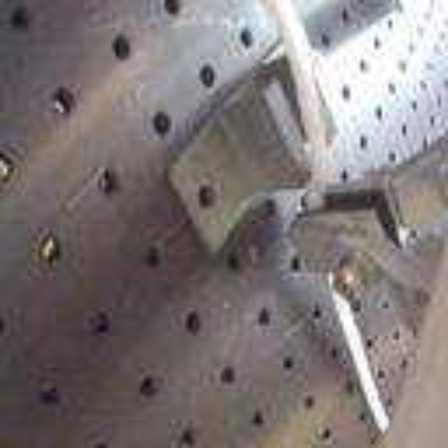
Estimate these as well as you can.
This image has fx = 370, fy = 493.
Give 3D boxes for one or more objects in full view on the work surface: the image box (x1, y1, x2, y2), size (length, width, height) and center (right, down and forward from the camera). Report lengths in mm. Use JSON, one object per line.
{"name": "metal bracket", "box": [168, 60, 312, 252], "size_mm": [53, 28, 30], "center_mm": [11, -19, 129]}

